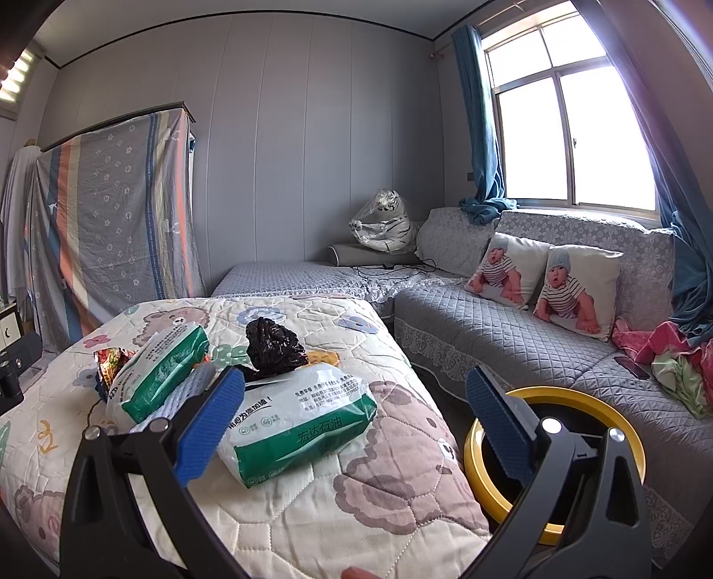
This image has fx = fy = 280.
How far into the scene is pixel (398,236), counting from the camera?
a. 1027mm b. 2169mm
b
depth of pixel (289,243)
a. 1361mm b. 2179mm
b
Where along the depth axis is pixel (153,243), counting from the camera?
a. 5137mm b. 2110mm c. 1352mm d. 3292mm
c
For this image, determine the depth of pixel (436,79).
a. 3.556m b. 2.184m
b
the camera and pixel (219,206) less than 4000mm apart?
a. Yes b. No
a
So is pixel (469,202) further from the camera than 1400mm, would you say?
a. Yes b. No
a
